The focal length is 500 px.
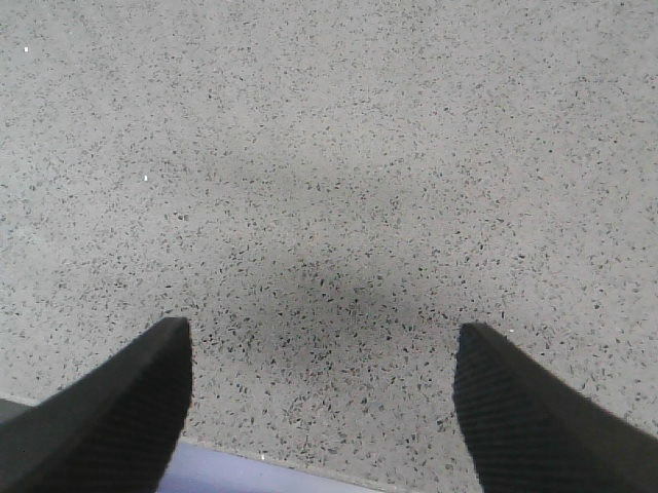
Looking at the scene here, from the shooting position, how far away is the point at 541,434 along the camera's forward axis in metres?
0.078

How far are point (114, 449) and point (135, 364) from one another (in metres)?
0.015

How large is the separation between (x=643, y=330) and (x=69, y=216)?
12.90 inches

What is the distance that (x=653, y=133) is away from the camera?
12.39 inches

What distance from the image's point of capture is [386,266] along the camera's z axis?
285mm

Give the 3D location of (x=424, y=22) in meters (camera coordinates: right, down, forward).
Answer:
(0.070, -0.151, 0.362)

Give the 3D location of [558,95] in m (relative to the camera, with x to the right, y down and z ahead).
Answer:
(0.151, -0.090, 0.330)

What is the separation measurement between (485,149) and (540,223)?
57mm

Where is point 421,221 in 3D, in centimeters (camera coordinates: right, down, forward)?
(5.6, -0.8, 29.6)

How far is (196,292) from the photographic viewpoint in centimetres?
28.4

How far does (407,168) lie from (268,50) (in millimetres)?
135

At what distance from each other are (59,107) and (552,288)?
0.331 metres

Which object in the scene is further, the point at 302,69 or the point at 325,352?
the point at 302,69

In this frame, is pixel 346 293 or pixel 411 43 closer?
pixel 346 293

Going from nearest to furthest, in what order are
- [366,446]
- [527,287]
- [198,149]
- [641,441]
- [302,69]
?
[641,441], [366,446], [527,287], [198,149], [302,69]

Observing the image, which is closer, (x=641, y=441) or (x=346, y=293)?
(x=641, y=441)

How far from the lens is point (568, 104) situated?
32.7cm

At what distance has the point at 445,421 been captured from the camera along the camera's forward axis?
0.249 metres

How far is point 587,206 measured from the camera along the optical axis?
0.296 meters

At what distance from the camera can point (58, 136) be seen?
0.334 meters

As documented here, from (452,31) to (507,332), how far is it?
21.4 centimetres

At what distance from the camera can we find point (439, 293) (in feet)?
0.909

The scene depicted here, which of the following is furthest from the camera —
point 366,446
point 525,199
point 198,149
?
point 198,149
